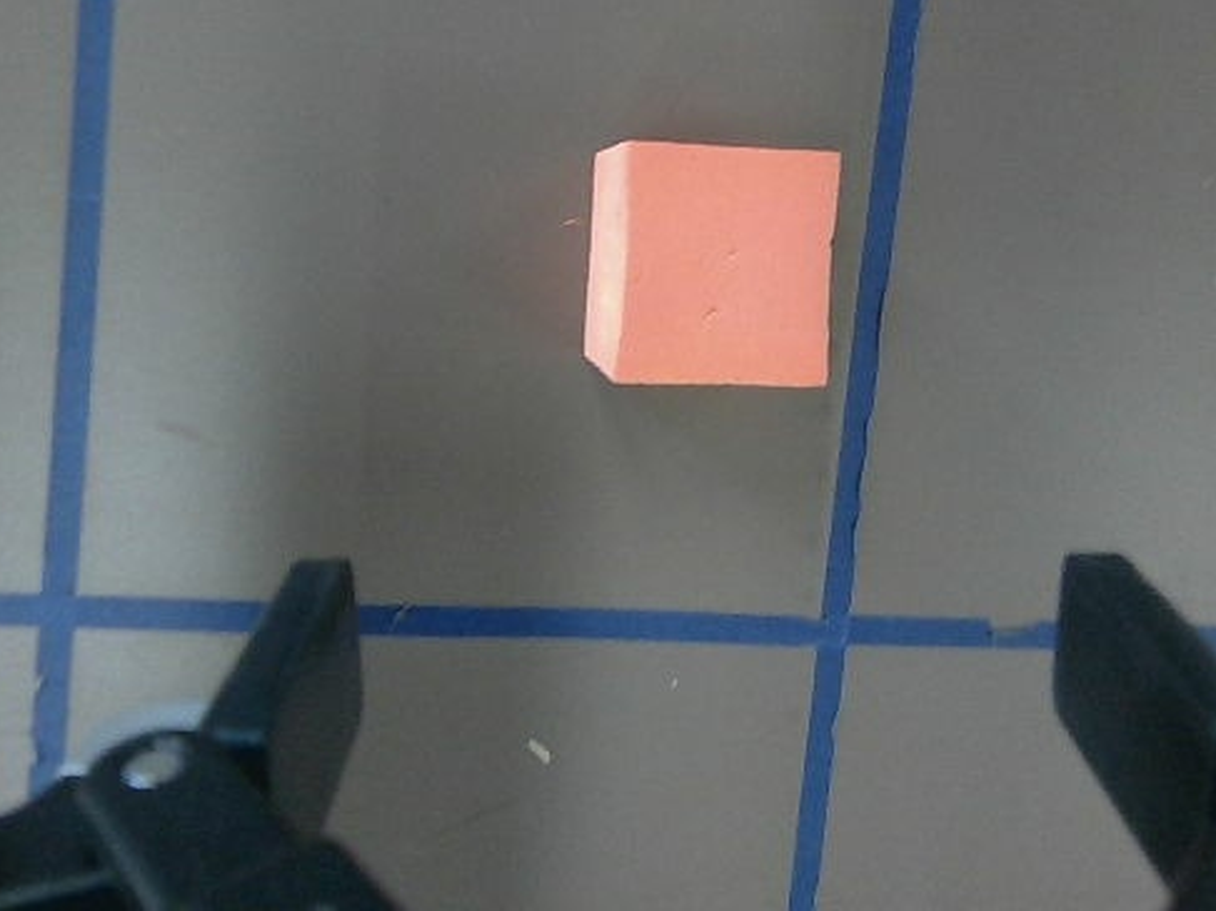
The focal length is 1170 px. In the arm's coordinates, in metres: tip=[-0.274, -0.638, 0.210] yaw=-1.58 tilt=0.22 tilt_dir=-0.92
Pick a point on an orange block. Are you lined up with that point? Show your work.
Orange block: at (712, 235)
Going straight down, the gripper lands at: (559, 386)
Gap right in the picture ≈ 0.035 m
Gap up in the picture ≈ 0.046 m
Picture right, in the arm's axes = (cos(yaw), sin(yaw)) = (cos(-1.58), sin(-1.58)) = (-0.009, -1.000)
Picture up, in the arm's axes = (-sin(yaw), cos(yaw)) = (1.000, -0.009)
Move = gap right · picture right + gap up · picture up = 0.035 · (-0.009, -1.000) + 0.046 · (1.000, -0.009) = (0.046, -0.035) m
New position = tip + move = (-0.274, -0.638) + (0.046, -0.035) = (-0.228, -0.673) m
Distance to move = √(0.046² + (-0.035)²) = 0.058 m
Lined up (within 0.02 m)? 0.058 ≥ 0.02, so no
